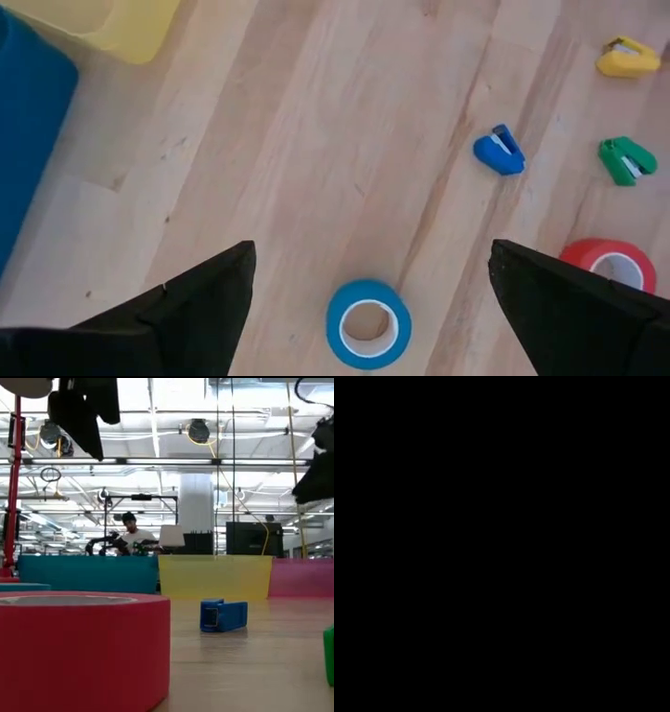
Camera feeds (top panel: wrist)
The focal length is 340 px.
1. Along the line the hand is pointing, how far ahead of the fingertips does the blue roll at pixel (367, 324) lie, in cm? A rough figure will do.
12
